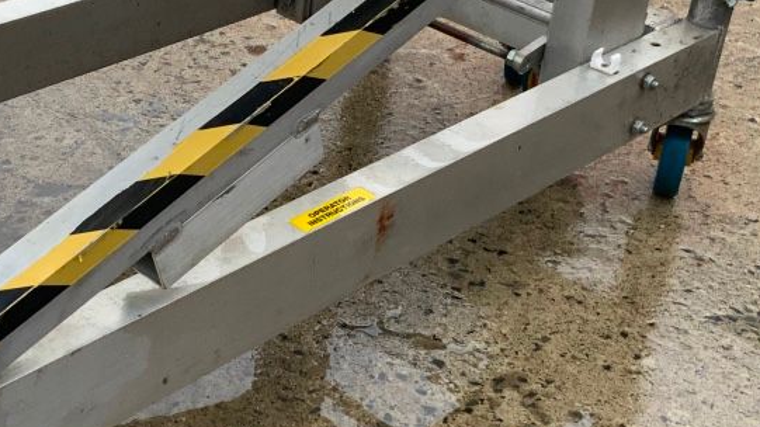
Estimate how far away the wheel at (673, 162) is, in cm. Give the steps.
Edge pixels: (680, 125), (662, 199)
Actual span ≈ 10.5 cm
Span in the image = sqrt((680 - 662)^2 + (199 - 125)^2) = 76 px
Focal length ≈ 1410 px
Depth = focal length * actual span / span in the image = 1410 * 10.5 / 76 = 194.8 cm
